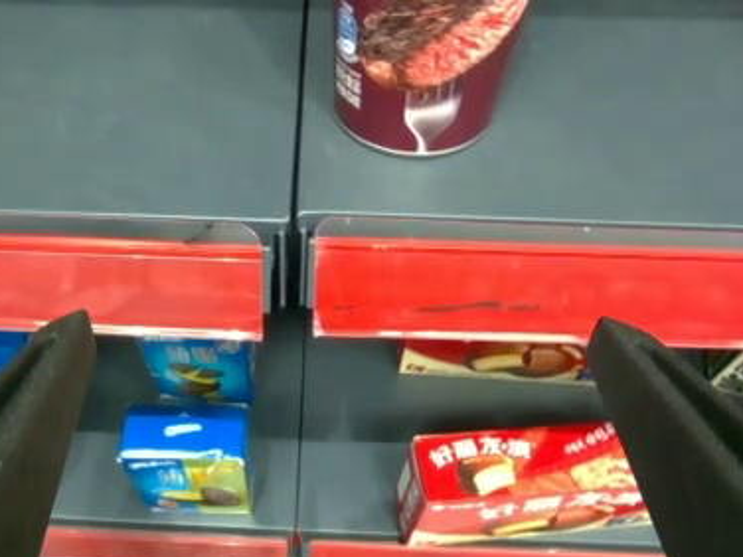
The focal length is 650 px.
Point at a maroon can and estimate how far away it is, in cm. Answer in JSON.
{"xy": [423, 48], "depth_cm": 20.8}
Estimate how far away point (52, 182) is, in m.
0.279
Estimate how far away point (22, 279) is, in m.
0.243
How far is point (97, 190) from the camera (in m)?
0.279
